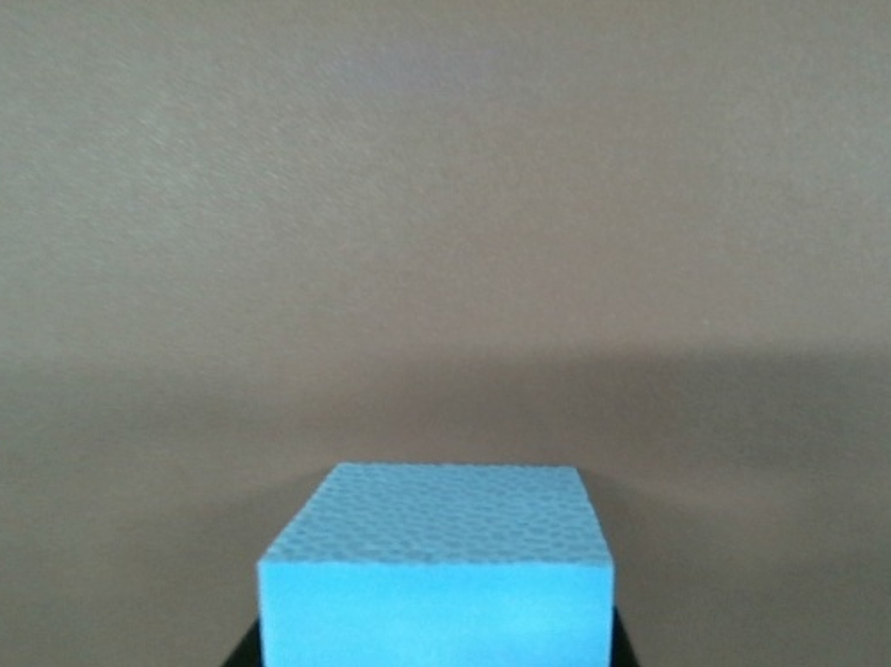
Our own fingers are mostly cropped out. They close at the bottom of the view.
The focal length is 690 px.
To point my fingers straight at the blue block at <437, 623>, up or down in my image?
Move the hand up.
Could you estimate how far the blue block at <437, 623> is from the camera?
It's roughly 11.8 cm from the lens.
